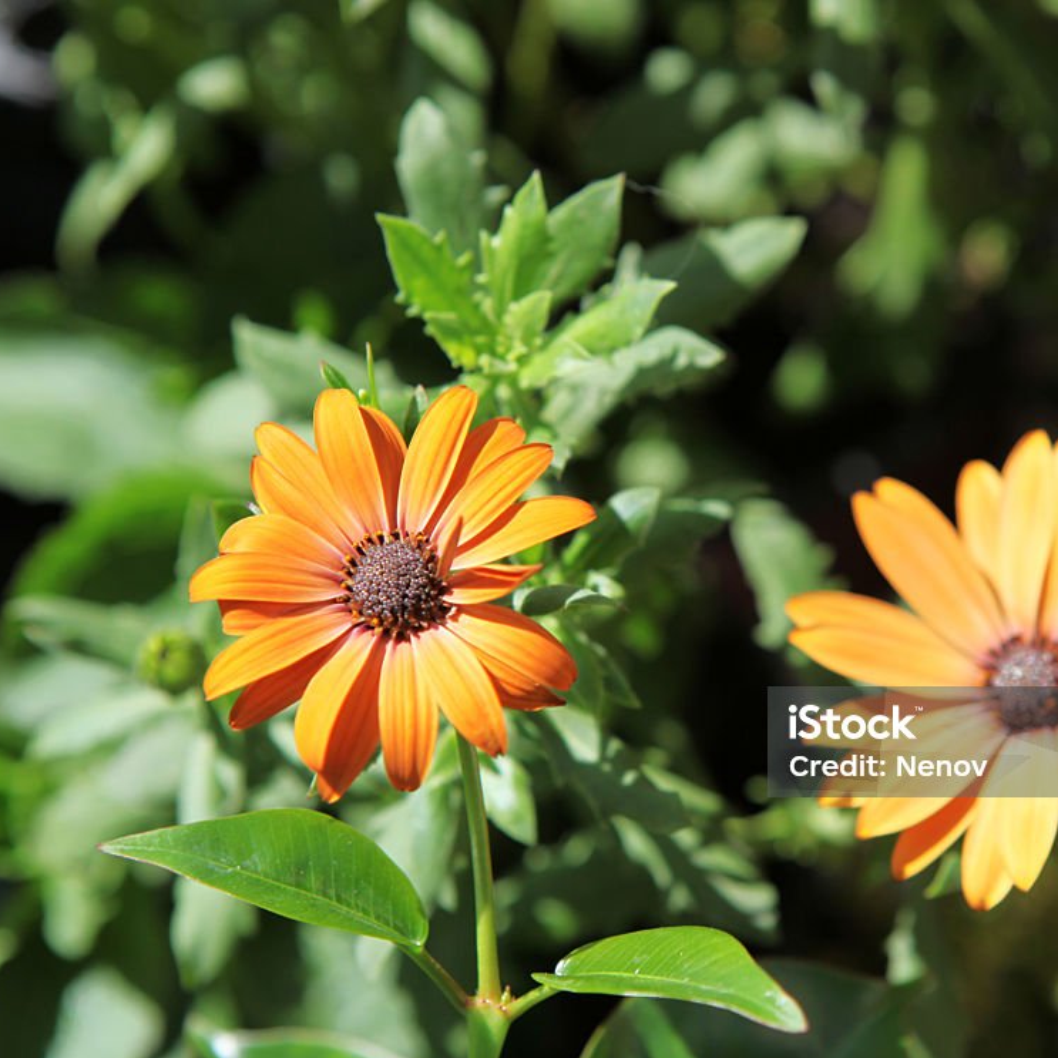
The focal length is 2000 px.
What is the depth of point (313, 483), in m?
0.270
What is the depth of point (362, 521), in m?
0.275
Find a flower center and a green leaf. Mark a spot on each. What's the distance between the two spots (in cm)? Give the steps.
Flower center: at (395, 584), depth ≈ 27.3 cm
Green leaf: at (289, 870), depth ≈ 26.7 cm
Gap in the image plane ≈ 4.0 cm
Depth gap = 27.3 - 26.7 = 0.6 cm
Total distance = √(gap in the image plane² + depth gap²) = √(4.0² + 0.6²) = 4.0 cm
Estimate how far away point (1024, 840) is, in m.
0.268
